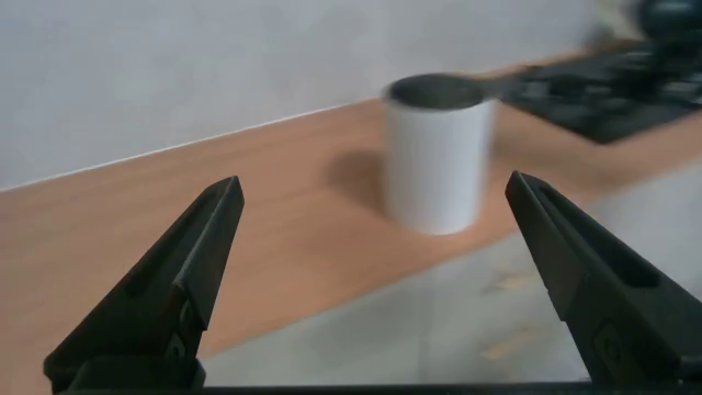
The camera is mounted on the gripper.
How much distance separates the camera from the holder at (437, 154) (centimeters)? approximately 47.1 centimeters
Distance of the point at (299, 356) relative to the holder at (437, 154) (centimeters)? approximately 35.4 centimeters
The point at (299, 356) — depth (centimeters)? approximately 52.7 centimeters
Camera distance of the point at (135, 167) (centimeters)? approximately 80.3 centimeters
